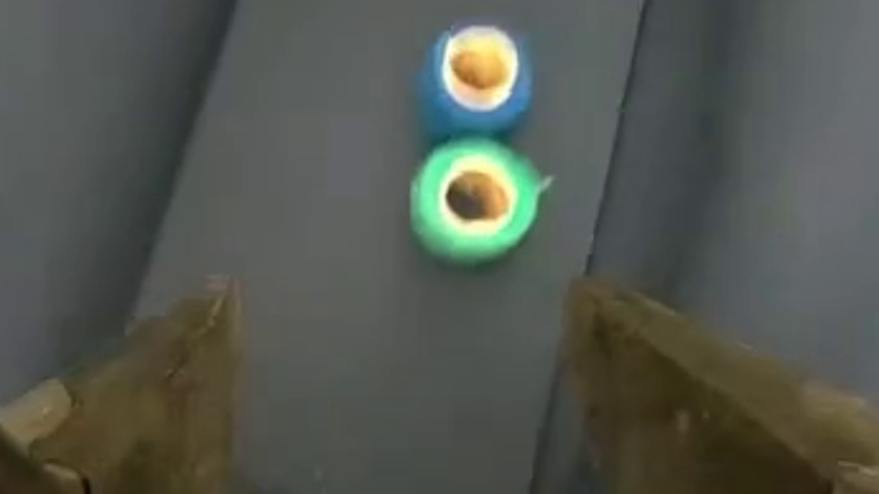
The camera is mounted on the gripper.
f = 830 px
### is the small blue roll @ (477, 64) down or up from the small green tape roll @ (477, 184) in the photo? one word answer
up

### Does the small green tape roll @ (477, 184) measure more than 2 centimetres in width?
yes

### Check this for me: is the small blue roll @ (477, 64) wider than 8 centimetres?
no

